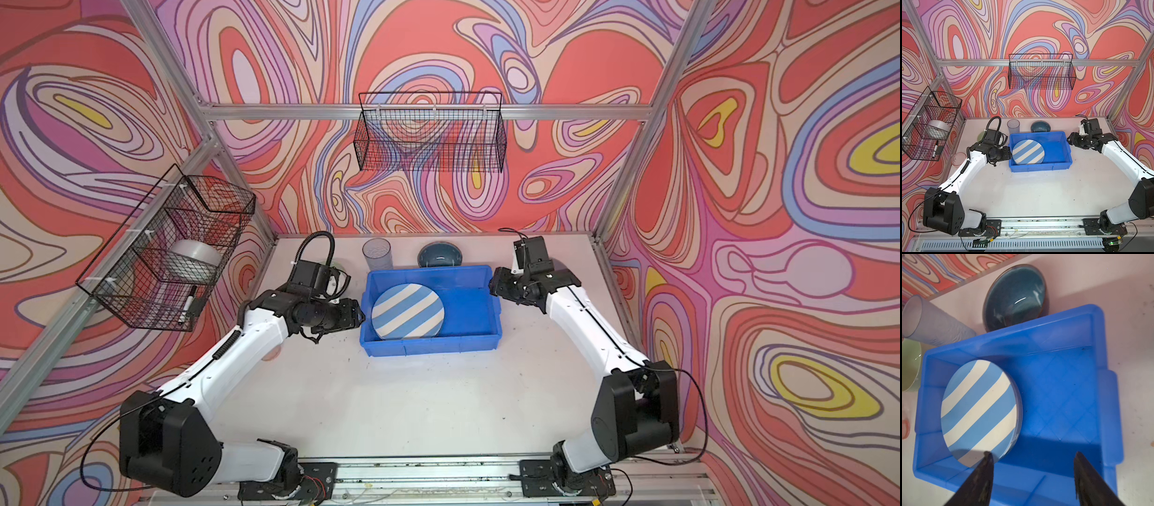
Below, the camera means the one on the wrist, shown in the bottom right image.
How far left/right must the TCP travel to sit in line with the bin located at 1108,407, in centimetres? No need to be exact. right 8
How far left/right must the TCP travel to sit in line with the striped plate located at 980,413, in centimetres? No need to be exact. left 11
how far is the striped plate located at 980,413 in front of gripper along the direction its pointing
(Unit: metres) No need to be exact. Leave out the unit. 0.17
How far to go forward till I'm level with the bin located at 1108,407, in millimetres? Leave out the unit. 58
